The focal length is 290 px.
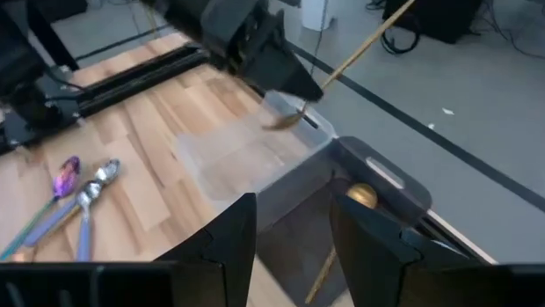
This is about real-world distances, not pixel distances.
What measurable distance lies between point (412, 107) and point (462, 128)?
30.1 cm

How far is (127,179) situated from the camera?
46.3cm

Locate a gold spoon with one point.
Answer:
(356, 55)

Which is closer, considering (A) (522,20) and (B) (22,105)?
(B) (22,105)

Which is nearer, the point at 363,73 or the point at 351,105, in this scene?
the point at 351,105

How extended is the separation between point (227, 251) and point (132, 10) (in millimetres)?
3497

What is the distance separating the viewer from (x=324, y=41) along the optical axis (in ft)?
7.595

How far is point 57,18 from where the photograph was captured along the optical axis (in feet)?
9.098

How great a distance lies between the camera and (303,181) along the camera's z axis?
395mm

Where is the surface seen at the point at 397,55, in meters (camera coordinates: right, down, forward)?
(0.946, -0.737, 2.143)

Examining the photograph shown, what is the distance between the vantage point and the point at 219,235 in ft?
0.226

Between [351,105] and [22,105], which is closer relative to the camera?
[22,105]

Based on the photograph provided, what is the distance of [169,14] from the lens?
221mm

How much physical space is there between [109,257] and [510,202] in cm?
167.4

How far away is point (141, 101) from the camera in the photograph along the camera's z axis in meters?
0.585

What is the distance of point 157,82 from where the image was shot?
618mm

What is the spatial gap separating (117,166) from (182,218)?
0.157 m

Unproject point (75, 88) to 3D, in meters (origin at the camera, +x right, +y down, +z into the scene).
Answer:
(-0.414, -0.137, 0.586)
